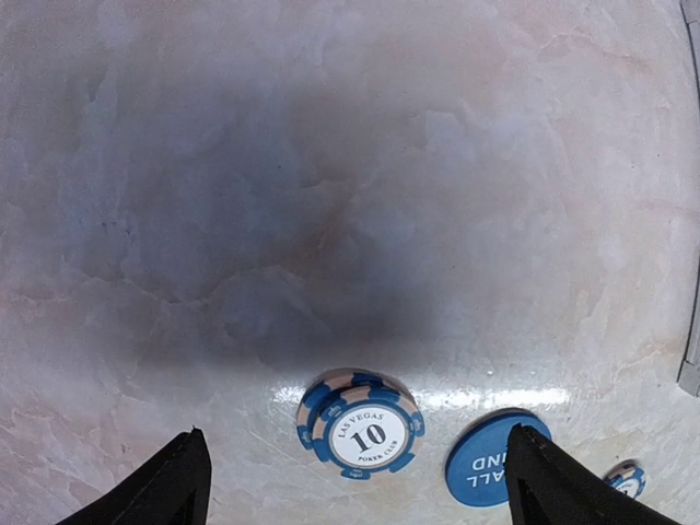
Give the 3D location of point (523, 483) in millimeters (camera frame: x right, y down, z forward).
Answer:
(44, 57, 81)

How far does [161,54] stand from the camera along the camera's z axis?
4.22 inches

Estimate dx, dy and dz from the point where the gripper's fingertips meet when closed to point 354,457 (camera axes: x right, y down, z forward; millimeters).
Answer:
(0, 19, 33)

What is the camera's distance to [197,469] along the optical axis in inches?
3.41

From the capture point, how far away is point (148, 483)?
0.064m

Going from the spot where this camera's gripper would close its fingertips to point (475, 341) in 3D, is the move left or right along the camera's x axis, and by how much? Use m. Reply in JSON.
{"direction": "right", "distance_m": 0.043}

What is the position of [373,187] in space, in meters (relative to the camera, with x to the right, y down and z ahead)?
(0.007, -0.024, 0.120)

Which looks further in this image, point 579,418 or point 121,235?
point 579,418

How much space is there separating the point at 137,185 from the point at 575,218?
0.510 feet

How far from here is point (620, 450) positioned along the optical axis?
0.486 ft

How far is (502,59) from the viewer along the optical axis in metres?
0.116

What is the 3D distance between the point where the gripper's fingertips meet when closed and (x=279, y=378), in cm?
4.3

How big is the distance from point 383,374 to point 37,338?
0.138 metres

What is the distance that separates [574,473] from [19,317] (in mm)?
191

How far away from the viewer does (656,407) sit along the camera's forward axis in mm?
146

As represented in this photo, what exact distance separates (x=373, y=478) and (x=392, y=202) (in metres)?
0.105

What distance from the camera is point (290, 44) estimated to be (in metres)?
0.111

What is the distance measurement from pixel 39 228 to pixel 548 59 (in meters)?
0.200

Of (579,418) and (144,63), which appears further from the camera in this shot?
(579,418)

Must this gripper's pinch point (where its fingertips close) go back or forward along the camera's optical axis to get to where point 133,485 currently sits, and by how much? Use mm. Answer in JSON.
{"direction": "back", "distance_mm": 31}

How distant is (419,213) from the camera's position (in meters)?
0.122

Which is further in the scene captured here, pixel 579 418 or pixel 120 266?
pixel 579 418

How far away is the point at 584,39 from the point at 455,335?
0.419 ft

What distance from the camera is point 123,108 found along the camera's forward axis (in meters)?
0.109

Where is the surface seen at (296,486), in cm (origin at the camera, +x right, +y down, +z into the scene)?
(-2.1, 8.8, 13.5)
